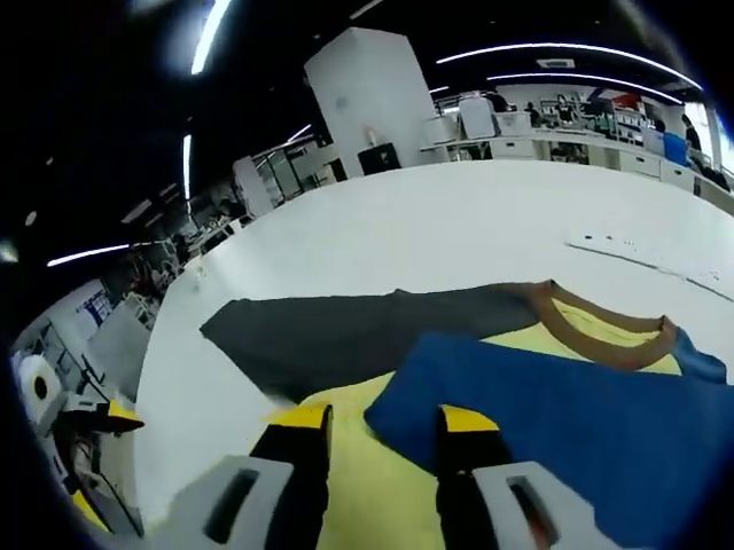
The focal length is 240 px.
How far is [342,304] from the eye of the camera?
0.26m

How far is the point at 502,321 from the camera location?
167 millimetres

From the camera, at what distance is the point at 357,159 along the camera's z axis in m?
2.56

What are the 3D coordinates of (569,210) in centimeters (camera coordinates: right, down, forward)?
(29.1, -12.6, 26.9)

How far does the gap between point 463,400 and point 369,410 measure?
55 mm

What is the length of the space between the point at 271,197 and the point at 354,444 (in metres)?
5.84

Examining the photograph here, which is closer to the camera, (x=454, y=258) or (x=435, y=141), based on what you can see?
(x=454, y=258)

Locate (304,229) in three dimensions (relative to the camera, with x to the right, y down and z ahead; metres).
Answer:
(-0.192, -0.161, 0.588)

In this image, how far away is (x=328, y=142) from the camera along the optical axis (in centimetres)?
275.6

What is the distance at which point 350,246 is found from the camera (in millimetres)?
385

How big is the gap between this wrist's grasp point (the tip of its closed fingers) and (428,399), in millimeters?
18

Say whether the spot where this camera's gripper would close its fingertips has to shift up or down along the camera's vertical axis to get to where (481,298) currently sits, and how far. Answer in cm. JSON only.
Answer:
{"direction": "up", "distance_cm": 5.0}

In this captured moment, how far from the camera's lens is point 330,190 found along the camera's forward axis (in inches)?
39.73

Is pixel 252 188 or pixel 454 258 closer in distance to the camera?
pixel 454 258

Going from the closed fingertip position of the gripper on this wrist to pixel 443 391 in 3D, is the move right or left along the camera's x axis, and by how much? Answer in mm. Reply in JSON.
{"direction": "right", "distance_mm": 27}

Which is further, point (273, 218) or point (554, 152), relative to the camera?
point (554, 152)

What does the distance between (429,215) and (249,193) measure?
220.70 inches

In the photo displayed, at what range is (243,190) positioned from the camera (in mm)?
4488

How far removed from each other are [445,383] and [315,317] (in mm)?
161

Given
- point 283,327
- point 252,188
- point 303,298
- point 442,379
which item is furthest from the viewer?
point 252,188

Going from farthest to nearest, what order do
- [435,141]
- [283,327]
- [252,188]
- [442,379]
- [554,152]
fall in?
[252,188] → [554,152] → [435,141] → [283,327] → [442,379]

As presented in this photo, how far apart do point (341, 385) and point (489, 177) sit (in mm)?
561

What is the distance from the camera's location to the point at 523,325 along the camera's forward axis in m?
0.15

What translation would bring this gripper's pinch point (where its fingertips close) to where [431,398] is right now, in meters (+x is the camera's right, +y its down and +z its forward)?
(0.019, 0.006, 0.001)

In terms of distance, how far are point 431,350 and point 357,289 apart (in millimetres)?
140

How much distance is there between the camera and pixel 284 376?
19.1cm

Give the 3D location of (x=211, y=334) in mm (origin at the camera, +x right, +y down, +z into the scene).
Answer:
(-262, 66, 309)
